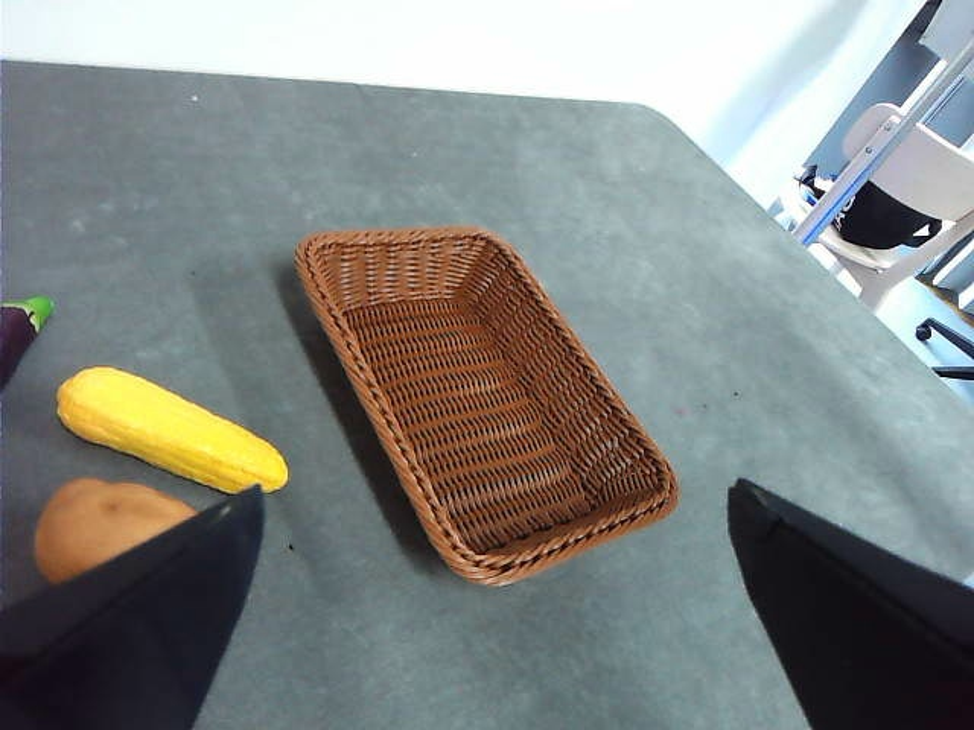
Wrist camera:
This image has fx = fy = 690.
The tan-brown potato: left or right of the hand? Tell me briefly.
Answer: Should be left.
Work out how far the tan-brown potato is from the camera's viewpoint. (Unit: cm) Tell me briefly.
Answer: Approximately 33.0cm.
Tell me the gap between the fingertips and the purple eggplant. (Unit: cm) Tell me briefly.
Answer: roughly 41.3cm
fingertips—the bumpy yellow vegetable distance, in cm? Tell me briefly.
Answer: About 32.4cm.
